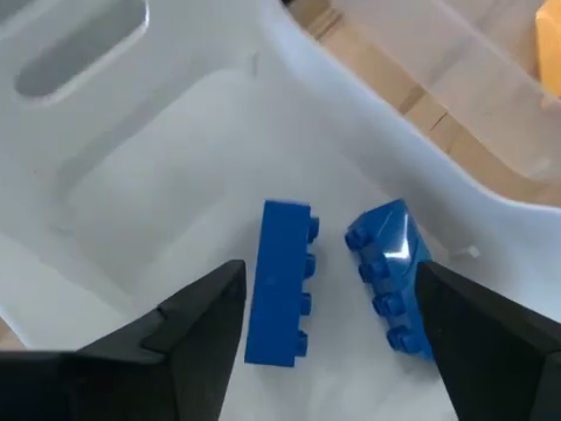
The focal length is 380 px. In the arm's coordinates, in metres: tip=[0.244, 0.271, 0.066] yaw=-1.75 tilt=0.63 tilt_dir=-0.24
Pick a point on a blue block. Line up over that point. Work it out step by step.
Blue block: pixel (285, 262)
Where the gripper would land: (317, 297)
Gap right in the picture ~ -0.015 m
Gap up in the picture ~ 0.011 m
Picture right, in the arm's axes = (cos(yaw), sin(yaw)) = (cos(-1.75), sin(-1.75)) = (-0.178, -0.984)
Picture up, in the arm's axes = (-sin(yaw), cos(yaw)) = (0.984, -0.178)
Move = gap right * picture right + gap up * picture up = -0.015 * (-0.178, -0.984) + 0.011 * (0.984, -0.178) = (0.013, 0.013) m
Goal = tip + move = (0.244, 0.271) + (0.013, 0.013) = (0.257, 0.284) m
Distance to move = sqrt(0.013**2 + 0.013**2) = 0.018 m
Already lined up (within 0.02 m)? 0.018 < 0.02, so yes
